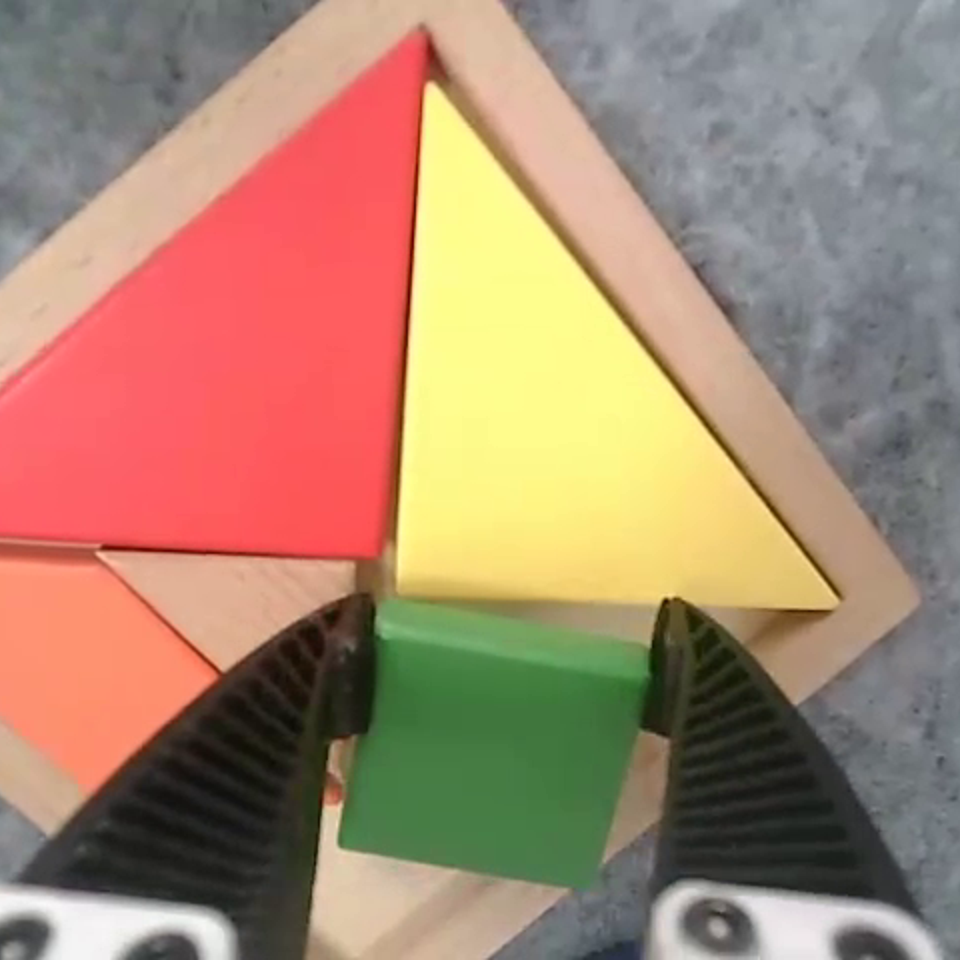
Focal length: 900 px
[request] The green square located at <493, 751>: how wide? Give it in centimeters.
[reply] 3.4
